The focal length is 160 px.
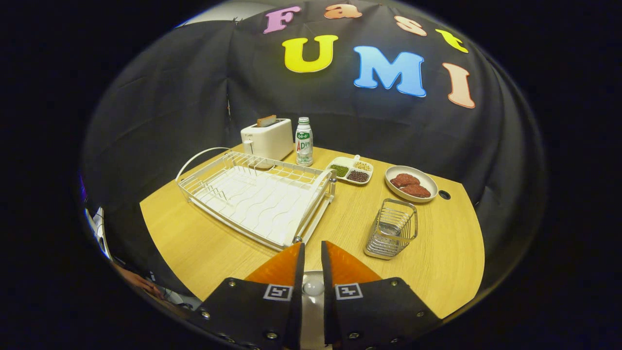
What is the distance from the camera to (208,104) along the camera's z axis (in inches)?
26.24

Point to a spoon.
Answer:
[313, 288]

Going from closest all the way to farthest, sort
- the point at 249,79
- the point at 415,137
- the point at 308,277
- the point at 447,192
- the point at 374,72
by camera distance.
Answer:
the point at 308,277 → the point at 447,192 → the point at 374,72 → the point at 415,137 → the point at 249,79

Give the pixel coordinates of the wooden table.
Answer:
(452, 257)

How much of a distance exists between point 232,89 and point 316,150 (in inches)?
29.59

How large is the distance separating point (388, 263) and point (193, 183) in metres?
0.609

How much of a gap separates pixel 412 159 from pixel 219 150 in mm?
1117

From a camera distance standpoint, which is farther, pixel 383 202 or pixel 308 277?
pixel 383 202

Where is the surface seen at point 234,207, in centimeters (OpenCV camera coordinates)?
(-20.1, 7.5, 35.6)

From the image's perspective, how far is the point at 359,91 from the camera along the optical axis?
58.3cm

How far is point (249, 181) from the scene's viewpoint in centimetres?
45.3

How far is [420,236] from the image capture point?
295mm

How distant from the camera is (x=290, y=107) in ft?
2.427

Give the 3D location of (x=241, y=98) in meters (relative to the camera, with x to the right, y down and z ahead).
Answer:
(-0.459, -0.590, 0.783)

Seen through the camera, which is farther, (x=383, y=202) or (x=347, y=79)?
(x=347, y=79)

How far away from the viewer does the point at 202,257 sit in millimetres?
229

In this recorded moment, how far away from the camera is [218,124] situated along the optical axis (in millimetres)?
801

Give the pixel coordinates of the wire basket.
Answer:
[392, 228]

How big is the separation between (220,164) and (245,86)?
0.611m

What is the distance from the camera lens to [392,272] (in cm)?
22.6

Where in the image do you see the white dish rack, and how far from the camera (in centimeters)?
[257, 197], 39.6 centimeters
